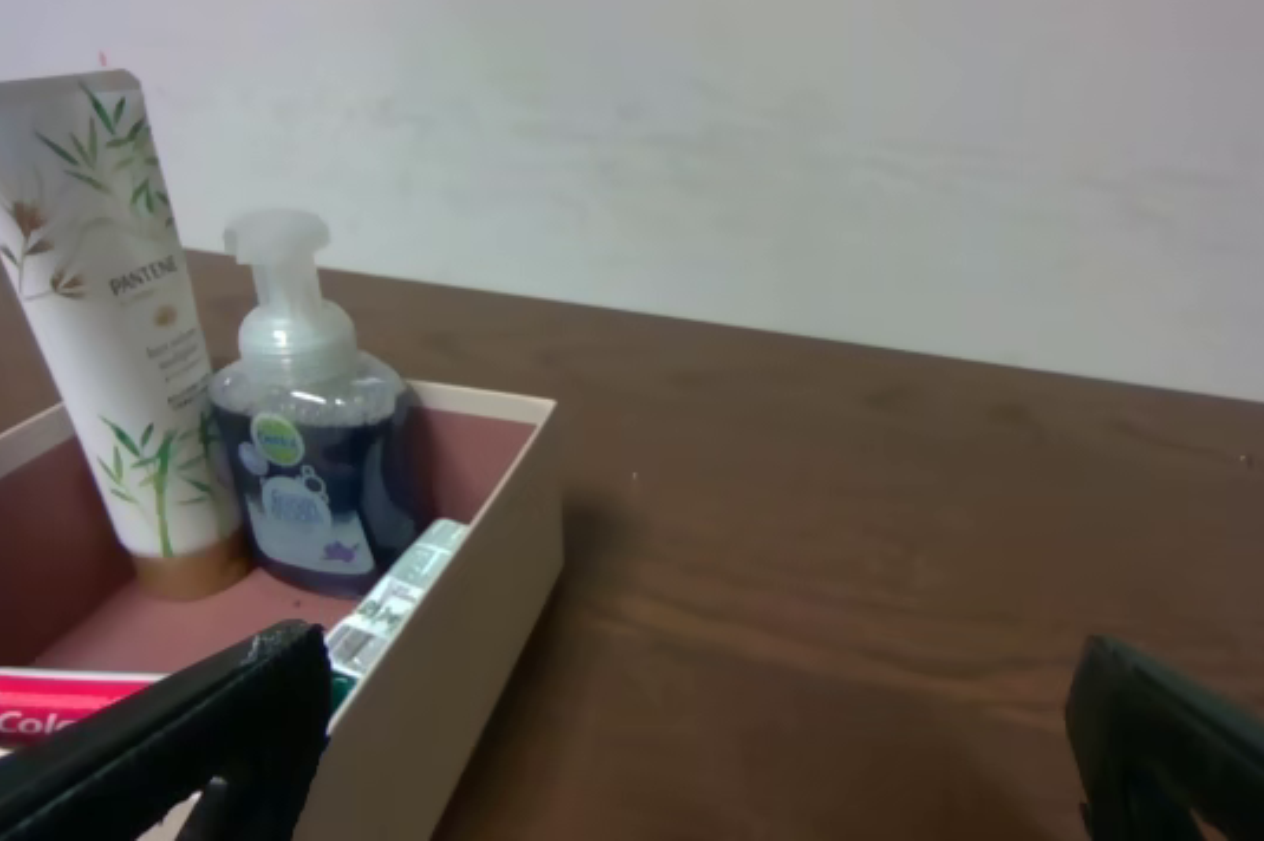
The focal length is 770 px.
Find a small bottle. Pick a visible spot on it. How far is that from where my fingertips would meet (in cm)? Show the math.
Where the fingertips would meet: pixel (688, 694), depth ≈ 9.5 cm
Small bottle: pixel (310, 400), depth ≈ 28.9 cm
Ahead = object depth - fingertip depth = 28.9 - 9.5 = 19.4 cm
Right of the fingertips ≈ -14.4 cm
Down from the fingertips ≈ -3.9 cm
Straight-line distance = sqrt(ahead^2 + right^2 + down^2) = sqrt(19.4^2 + (-14.4)^2 + (-3.9)^2) = 24.5 cm
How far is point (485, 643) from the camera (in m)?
0.273
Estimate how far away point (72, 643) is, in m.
0.311
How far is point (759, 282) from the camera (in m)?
0.605
